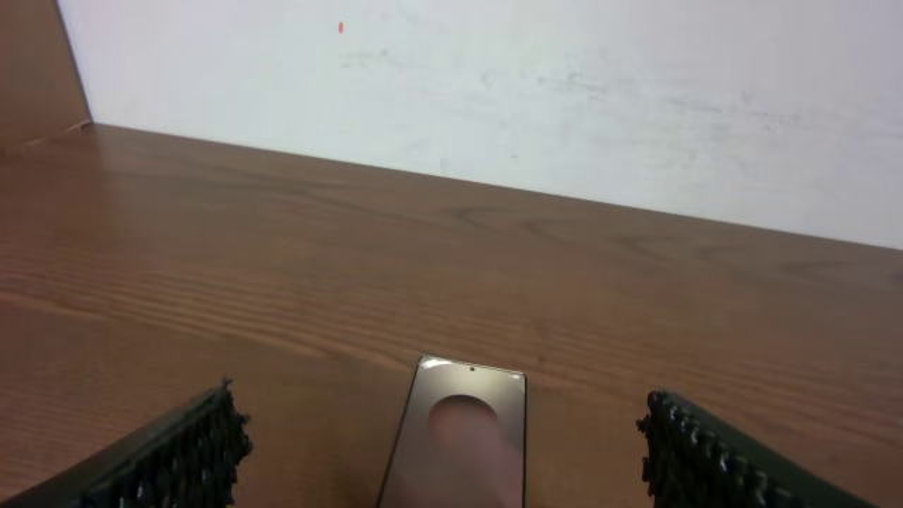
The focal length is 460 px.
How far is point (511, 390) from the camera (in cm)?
31.4
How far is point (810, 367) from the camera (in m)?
0.38
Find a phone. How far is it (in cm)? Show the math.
Position in the image: (456, 467)
Opposite edges: (398, 431), (525, 433)
Size in the image = √((525 − 398)² + (433 − 431)²) = 127 px
Physical size ≈ 8.0 cm
Distance from the camera = focal length × physical size ÷ size in the image = 460 × 8.0 ÷ 127 = 29.0 cm
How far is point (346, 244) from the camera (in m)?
0.45
